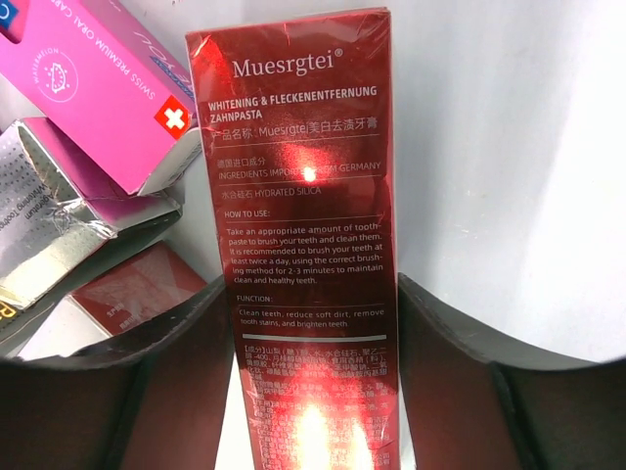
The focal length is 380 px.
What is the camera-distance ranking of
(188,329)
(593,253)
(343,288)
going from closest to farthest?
(188,329), (343,288), (593,253)

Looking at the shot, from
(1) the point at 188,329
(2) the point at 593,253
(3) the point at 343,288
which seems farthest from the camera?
(2) the point at 593,253

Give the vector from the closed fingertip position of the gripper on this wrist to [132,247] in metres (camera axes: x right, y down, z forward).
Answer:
(-0.071, -0.013, 0.000)

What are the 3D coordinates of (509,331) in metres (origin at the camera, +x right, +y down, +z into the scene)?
(0.080, 0.039, 0.157)

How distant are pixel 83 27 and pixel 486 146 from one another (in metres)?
0.138

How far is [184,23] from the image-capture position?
14.1 cm

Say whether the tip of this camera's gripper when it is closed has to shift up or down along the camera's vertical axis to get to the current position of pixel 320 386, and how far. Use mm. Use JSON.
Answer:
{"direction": "down", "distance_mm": 33}

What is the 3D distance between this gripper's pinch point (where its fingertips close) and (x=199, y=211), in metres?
0.057

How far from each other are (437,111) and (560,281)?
8.2cm

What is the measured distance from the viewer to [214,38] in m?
0.102

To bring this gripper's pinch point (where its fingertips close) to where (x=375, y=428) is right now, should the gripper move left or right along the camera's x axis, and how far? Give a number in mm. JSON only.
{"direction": "right", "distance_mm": 21}

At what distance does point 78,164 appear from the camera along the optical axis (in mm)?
126

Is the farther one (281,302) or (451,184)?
(451,184)

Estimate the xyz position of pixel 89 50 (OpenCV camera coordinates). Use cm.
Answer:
(-7.0, -5.8, 11.6)

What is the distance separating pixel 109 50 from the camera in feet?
0.379

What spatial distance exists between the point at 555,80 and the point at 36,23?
169 mm

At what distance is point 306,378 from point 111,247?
0.081 meters

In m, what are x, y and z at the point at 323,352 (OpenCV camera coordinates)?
(0.002, 0.037, 0.124)

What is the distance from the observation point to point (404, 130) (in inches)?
5.55

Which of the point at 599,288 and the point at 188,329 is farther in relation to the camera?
the point at 599,288

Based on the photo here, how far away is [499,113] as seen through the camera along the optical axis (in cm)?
13.5

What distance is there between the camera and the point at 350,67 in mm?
101

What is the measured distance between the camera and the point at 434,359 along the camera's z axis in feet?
0.239

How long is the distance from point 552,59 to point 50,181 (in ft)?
0.559

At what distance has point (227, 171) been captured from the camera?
0.113 m

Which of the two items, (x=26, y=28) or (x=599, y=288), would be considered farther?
(x=599, y=288)

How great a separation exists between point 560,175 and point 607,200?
1.9cm
